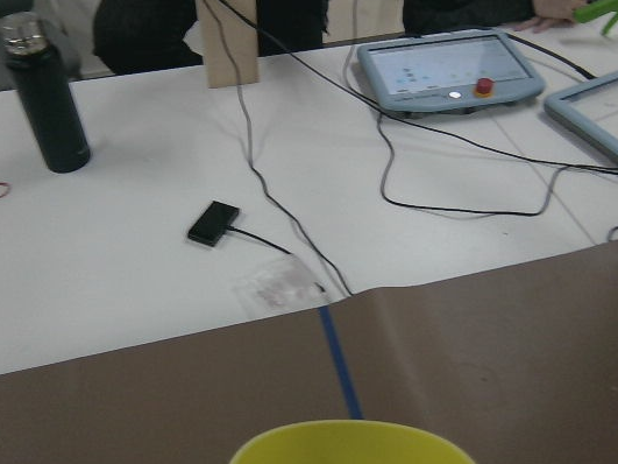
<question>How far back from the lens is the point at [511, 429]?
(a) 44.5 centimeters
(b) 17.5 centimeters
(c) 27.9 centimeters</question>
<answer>(a) 44.5 centimeters</answer>
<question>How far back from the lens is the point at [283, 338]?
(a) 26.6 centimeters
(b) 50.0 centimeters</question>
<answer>(b) 50.0 centimeters</answer>
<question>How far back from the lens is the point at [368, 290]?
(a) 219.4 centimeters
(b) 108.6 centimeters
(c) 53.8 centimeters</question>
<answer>(c) 53.8 centimeters</answer>
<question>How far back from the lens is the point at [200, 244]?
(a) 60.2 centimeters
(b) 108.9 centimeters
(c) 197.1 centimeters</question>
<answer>(a) 60.2 centimeters</answer>
